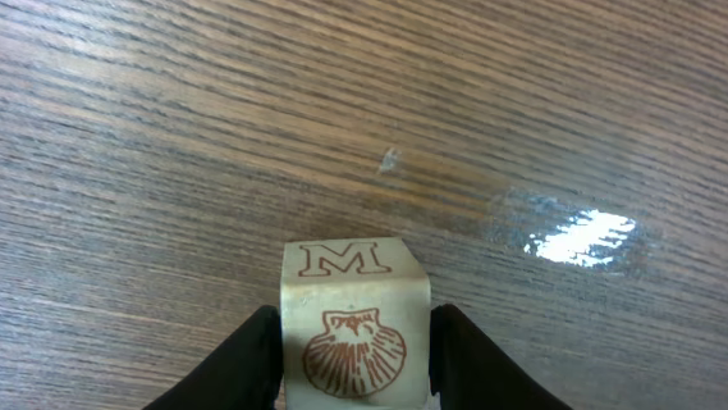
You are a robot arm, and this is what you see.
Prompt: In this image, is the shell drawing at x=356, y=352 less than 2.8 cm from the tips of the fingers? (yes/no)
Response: Yes.

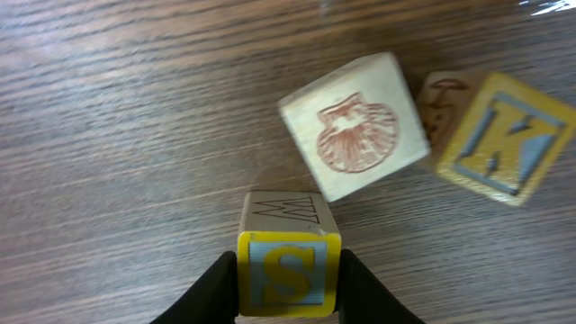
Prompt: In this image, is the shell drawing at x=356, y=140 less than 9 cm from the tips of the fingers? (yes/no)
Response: Yes.

